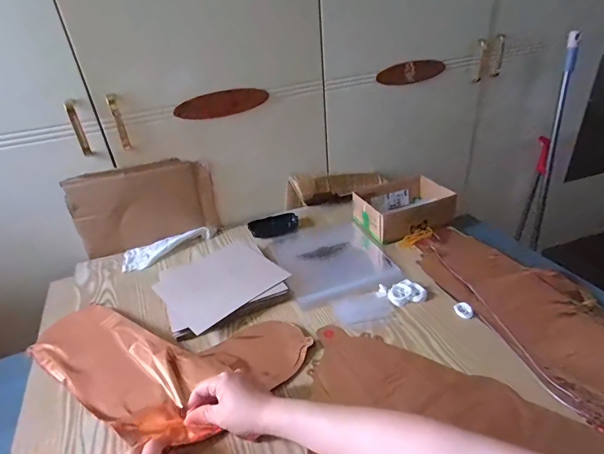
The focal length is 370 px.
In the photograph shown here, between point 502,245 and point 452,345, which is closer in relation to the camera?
point 452,345

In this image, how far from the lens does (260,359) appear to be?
52.9 centimetres

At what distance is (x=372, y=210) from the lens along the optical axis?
0.763 meters

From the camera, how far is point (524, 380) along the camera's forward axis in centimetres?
48.6

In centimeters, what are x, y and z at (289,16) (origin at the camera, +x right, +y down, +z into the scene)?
(-2.6, -42.7, 75.4)

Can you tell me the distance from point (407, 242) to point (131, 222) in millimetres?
581

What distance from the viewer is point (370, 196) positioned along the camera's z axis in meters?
0.873

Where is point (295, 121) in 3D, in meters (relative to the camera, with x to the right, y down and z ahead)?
(-0.015, -0.248, 0.873)

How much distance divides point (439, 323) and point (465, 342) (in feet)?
0.153

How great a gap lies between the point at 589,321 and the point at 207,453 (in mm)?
585

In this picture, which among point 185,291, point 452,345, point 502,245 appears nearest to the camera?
point 452,345

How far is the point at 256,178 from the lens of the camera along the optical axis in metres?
0.889

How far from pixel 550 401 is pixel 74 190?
0.837m

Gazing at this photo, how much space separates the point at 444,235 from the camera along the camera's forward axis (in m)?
0.773

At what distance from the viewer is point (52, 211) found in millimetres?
834

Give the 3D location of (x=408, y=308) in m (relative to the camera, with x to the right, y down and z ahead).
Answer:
(0.175, 0.135, 0.614)

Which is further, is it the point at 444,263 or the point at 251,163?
the point at 251,163

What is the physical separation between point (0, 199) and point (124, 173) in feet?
0.956

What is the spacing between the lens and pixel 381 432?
1.095ft

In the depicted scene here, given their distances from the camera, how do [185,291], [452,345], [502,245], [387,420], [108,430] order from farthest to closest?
[502,245] → [185,291] → [452,345] → [108,430] → [387,420]

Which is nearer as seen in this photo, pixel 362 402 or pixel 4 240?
pixel 362 402

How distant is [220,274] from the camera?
707mm

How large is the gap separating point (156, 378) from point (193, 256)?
0.314 metres
